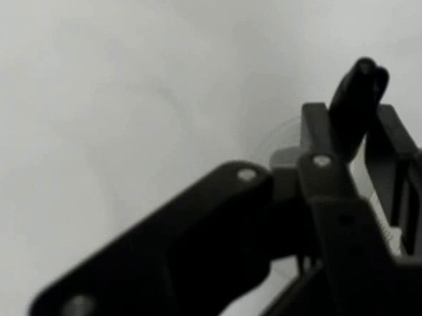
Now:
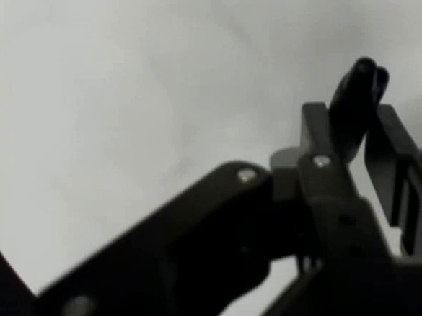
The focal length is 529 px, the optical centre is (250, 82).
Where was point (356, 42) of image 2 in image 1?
[234, 13]
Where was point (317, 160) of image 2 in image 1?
on the gripper
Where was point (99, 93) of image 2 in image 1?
out of view
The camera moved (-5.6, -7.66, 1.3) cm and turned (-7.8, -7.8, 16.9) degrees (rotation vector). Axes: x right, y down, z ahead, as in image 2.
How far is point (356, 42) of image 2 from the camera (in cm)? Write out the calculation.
In image 1: (234, 13)
Lens distortion: small
With the camera's turn undone = (234, 13) rotated by (7.8, 7.8, -16.9) degrees = (275, -64)
Shift in y = -64 - 42 = -106 px
Pixels from centre = -64 - 82 = -146 px
Depth = (focal length * move down - pixels from centre * move ahead) / shift = (529 * (-7.66) - (-146) * 1.3) / (-106) = (-4052.14 - (-189.8)) / (-106) = -3862.34 / (-106) = 36.4 cm
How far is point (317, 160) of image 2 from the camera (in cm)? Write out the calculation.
In image 1: it moves with the camera, so can't triangulate
Depth ~ 12.8 cm
